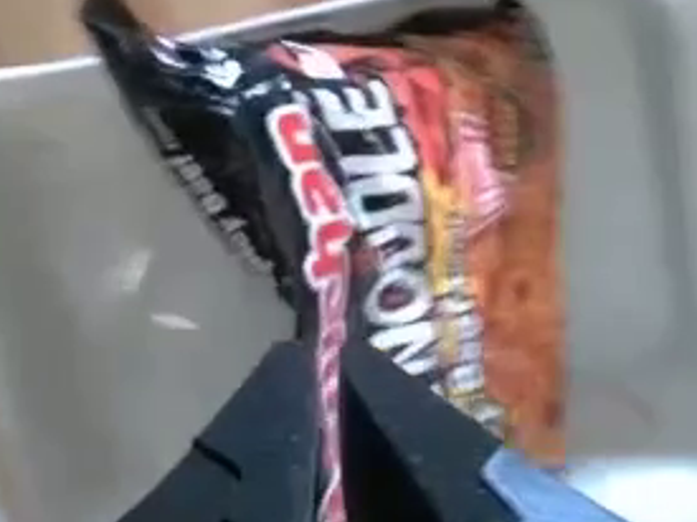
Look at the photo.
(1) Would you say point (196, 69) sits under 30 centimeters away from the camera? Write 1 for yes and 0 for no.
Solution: 1
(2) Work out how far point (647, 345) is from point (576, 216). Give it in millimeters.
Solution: 45 millimeters
